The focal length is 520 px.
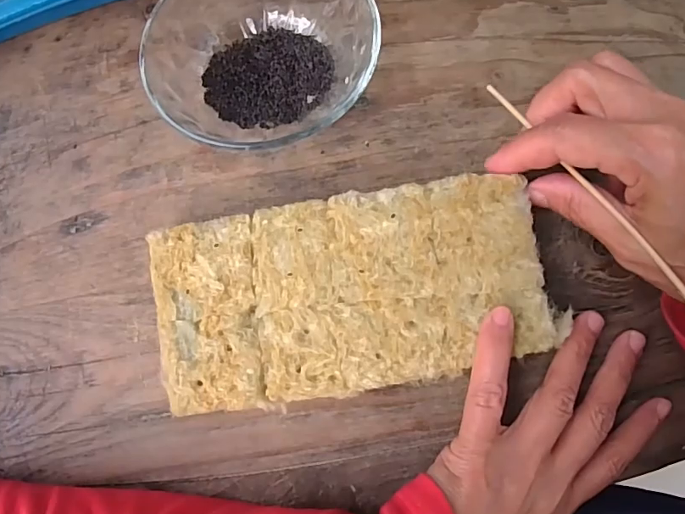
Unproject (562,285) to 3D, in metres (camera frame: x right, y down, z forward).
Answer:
(0.099, 0.012, 0.218)

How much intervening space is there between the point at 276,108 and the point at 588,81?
12.7cm

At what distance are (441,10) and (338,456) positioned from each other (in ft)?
0.695

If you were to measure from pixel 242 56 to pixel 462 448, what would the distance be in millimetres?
187

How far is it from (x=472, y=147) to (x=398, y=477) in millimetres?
149

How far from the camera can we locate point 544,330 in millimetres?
196

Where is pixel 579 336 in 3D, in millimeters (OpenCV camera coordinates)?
(100, 33, 203)

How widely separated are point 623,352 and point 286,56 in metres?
0.199

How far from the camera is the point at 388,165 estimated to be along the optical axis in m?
0.223

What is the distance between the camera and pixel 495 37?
23.0cm

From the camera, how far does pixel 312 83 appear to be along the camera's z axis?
8.42 inches

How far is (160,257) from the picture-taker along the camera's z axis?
195 millimetres

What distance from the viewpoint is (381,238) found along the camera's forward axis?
0.645 feet

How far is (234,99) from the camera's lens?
0.702 feet

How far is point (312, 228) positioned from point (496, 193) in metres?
0.074

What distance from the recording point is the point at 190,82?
20.7cm

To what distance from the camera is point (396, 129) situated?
0.225 meters

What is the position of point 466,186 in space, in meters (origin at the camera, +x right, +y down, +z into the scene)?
(0.049, -0.028, 0.200)
